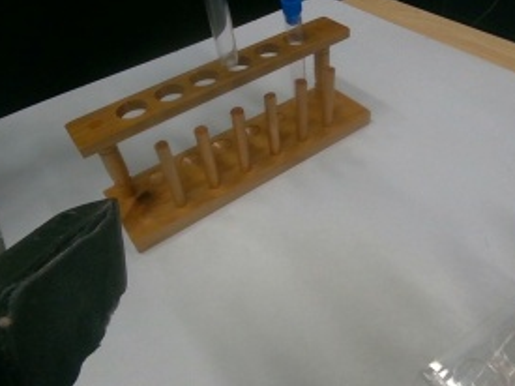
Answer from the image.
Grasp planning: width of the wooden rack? about 105 mm
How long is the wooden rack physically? about 194 mm
